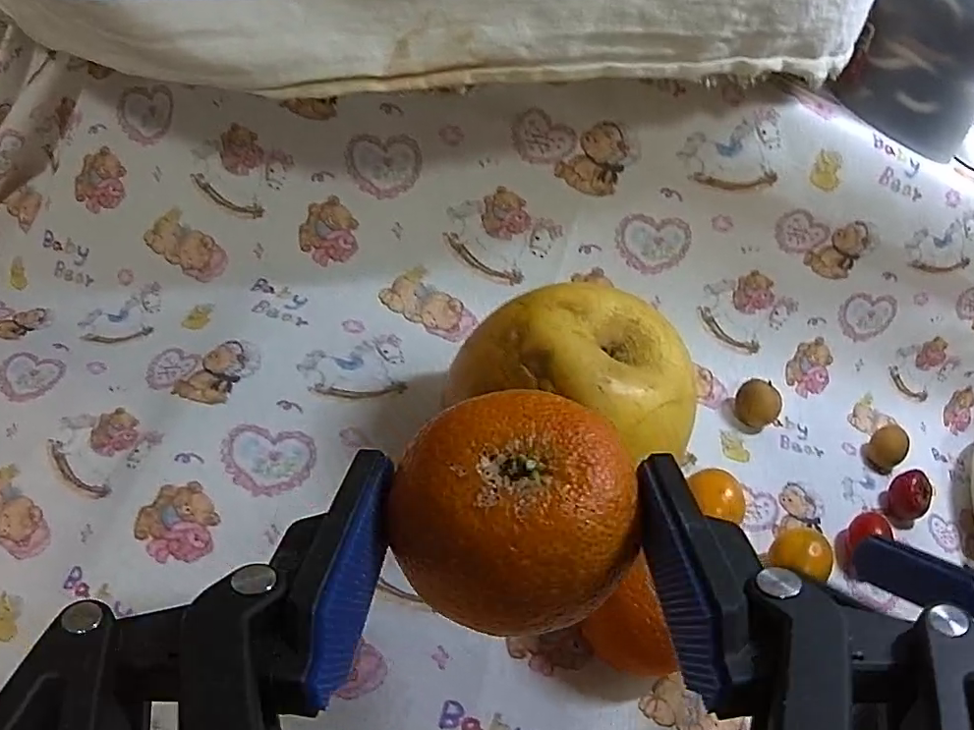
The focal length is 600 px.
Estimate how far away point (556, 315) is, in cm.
19.2
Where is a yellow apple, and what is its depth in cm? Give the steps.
Location: (586, 342)
Opposite edges: (475, 330), (695, 393)
Size in the image = √((695 − 475)² + (393 − 330)²) = 229 px
Actual size ≈ 7.7 cm
Distance from the camera = focal length × actual size / size in the image = 600 × 7.7 / 229 = 20.2 cm
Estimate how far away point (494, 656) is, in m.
0.172
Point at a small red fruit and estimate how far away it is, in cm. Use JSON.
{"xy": [907, 497], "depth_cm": 24.3}
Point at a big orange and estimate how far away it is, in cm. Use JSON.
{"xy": [514, 497], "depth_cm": 9.8}
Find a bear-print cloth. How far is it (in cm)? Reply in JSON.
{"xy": [148, 320], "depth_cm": 26.4}
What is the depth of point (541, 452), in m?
0.104
